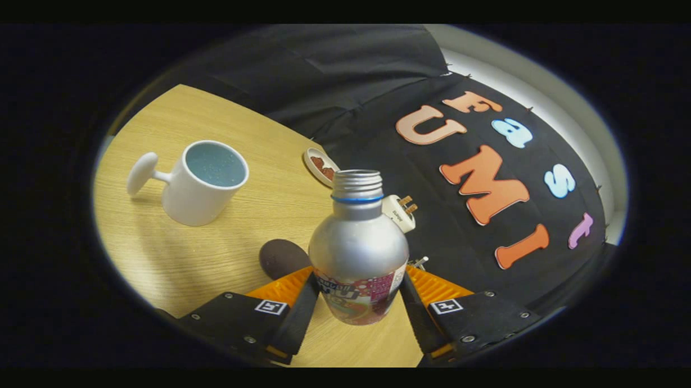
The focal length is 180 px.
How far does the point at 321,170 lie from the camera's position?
1.781 feet

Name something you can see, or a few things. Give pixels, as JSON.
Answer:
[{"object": "counter", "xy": [175, 258]}, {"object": "cup", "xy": [206, 182]}]

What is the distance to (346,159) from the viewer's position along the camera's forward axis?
81.5cm

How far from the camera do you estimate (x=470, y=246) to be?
53.9 centimetres

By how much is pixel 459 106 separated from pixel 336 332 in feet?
3.13

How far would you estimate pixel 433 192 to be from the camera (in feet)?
2.08

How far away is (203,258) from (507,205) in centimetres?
82.4

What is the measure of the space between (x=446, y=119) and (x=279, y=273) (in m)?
0.82

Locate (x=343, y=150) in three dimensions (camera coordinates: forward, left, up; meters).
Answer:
(0.833, 0.012, 0.234)

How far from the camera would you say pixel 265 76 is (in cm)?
51.3

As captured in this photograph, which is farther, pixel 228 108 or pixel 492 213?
pixel 492 213

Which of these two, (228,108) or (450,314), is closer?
(450,314)

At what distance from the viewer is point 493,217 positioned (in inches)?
20.13

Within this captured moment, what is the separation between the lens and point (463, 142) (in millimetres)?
601

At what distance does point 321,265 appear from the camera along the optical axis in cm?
10.1

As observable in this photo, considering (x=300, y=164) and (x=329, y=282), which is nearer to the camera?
(x=329, y=282)

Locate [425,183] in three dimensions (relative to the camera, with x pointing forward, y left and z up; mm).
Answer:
(651, -303, 49)

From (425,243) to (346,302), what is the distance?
60.7cm
